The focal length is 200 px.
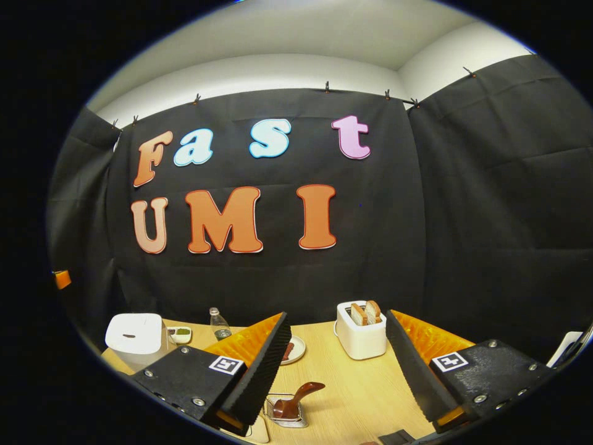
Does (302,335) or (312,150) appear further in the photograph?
(312,150)

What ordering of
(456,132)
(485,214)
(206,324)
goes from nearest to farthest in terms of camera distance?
(485,214) < (456,132) < (206,324)

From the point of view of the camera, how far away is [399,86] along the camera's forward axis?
0.97 m

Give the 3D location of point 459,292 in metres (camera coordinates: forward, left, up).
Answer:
(0.566, -0.665, -0.339)

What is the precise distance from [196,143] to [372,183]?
0.91m

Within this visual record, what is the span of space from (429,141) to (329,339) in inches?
46.10

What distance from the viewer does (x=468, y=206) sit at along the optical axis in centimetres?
57.3

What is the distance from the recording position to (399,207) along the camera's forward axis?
846 mm

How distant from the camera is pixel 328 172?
852mm

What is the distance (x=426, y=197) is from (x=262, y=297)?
978mm

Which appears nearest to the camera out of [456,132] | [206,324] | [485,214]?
[485,214]

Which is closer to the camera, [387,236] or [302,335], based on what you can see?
[302,335]

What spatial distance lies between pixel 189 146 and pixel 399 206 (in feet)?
3.65

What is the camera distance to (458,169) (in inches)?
24.36

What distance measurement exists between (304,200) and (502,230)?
81.6cm

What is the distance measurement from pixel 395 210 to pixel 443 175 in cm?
32.1

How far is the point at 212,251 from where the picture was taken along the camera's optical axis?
82.6 cm

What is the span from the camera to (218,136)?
2.770ft

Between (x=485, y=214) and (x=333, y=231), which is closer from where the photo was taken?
(x=485, y=214)

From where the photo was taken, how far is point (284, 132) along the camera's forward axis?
0.86 meters

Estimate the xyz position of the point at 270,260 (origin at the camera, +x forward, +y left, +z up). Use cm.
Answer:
(83.2, 11.7, -18.3)

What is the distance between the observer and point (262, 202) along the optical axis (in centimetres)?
83.5

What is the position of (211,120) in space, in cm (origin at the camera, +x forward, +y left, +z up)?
(84.6, 48.1, 59.7)
